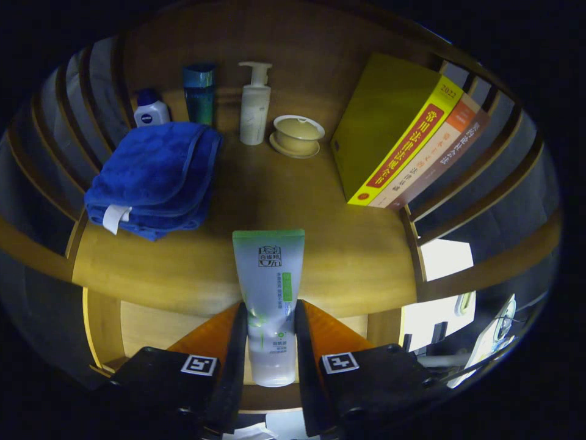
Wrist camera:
How much distance separates the camera from the spot @ x=351, y=256? Use millimeters.
295 mm from the camera.
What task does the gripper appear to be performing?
Moving a squeeze tube
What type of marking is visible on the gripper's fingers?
Black-and-white square fiducial markers
For this image, determine the depth of point x=361, y=268. Use millimeters.
288 mm from the camera.
From this vantage point, how far off is point x=277, y=316? Use millimeters.
Close to 115 mm.
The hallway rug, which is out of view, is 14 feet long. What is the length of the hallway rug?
14 feet
If I'm looking through this camera, how far away is the folded blue towel @ x=153, y=177? Use millimeters.
About 200 mm.
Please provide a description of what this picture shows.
A gripper with orange and black fingers holds a white and green tube in front of a wooden shelf that carries blue towels, several bottles, a lidded cup on a saucer and a row of books.
